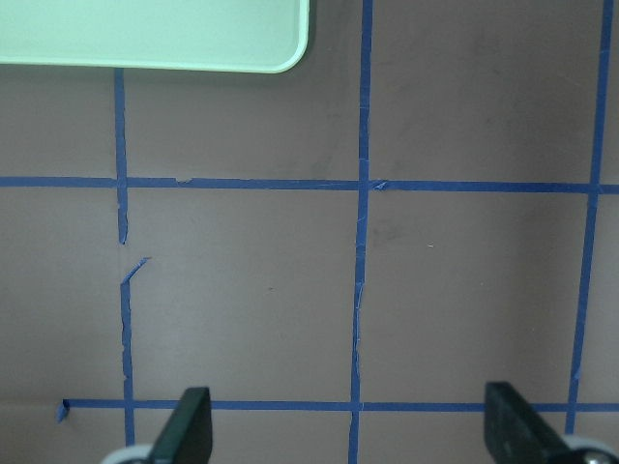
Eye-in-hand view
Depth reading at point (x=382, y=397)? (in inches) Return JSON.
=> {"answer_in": 19.0}
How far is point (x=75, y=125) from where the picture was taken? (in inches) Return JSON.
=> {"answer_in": 17.4}
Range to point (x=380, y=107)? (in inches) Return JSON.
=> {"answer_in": 17.4}
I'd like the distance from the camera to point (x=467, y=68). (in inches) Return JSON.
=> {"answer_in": 17.3}
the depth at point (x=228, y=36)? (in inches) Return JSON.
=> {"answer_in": 17.0}
